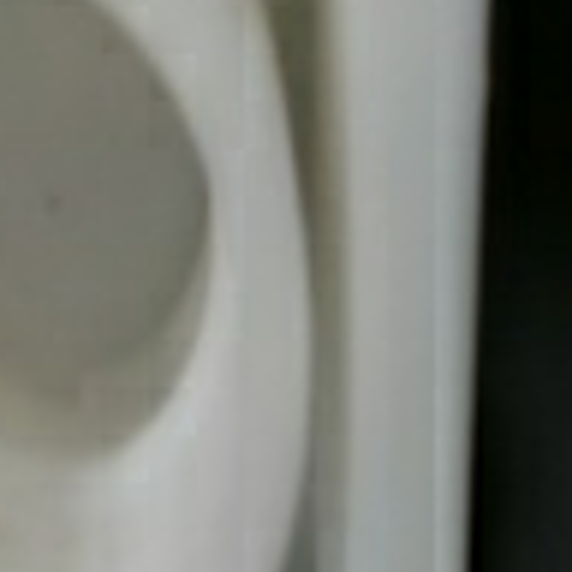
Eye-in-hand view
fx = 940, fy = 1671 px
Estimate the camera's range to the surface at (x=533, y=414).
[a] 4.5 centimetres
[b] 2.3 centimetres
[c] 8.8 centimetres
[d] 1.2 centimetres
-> [c]
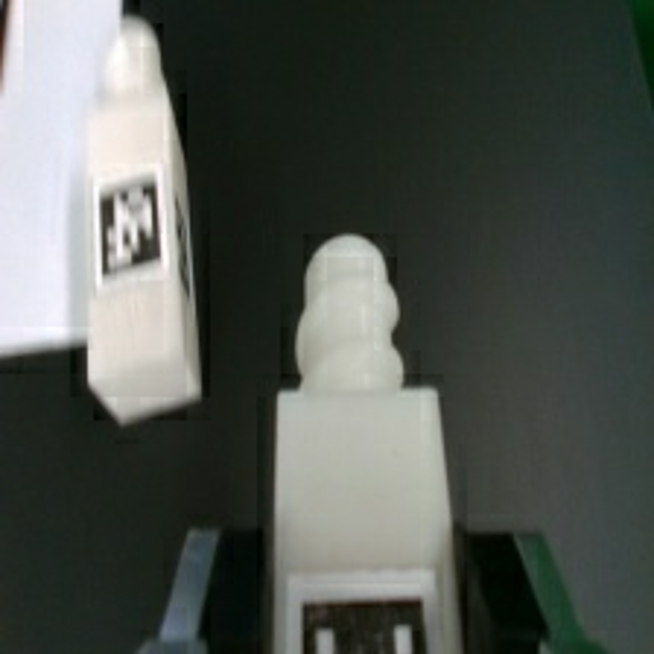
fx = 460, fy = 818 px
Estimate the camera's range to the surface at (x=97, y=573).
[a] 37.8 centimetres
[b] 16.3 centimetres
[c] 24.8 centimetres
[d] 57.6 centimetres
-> [b]
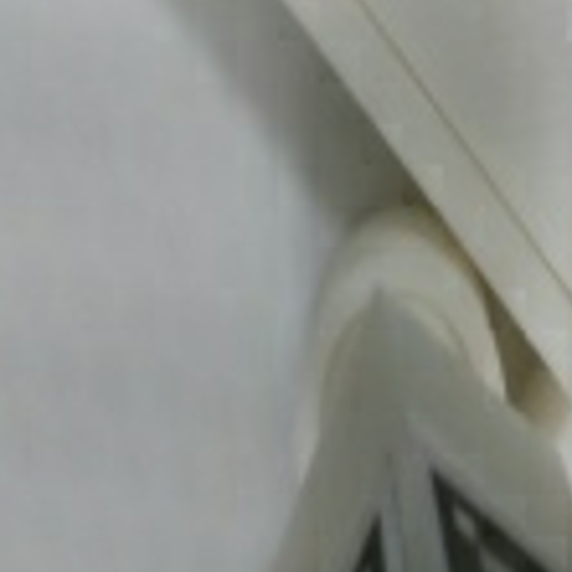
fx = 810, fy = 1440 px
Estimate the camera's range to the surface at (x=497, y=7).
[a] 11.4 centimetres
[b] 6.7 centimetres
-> [a]
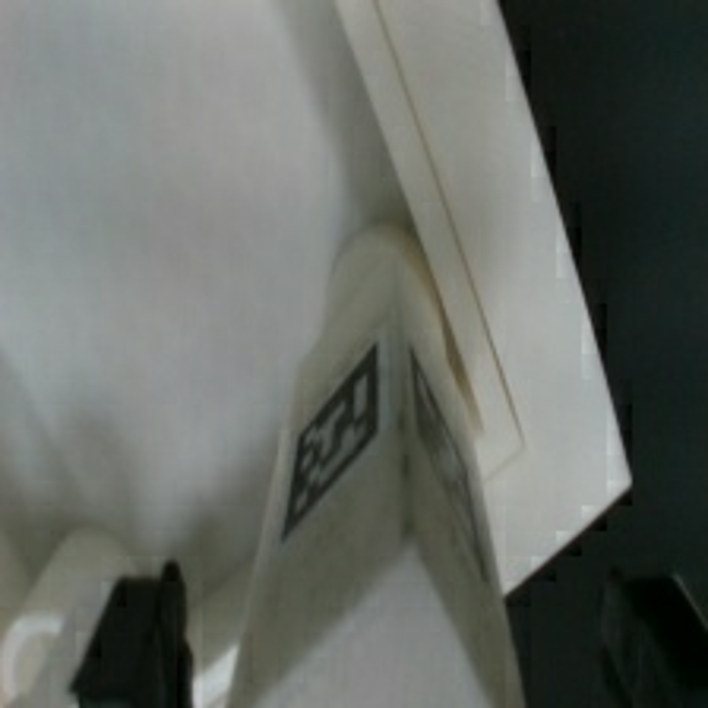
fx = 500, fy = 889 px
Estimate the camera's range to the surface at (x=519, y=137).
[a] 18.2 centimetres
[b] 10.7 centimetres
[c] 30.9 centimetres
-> [b]
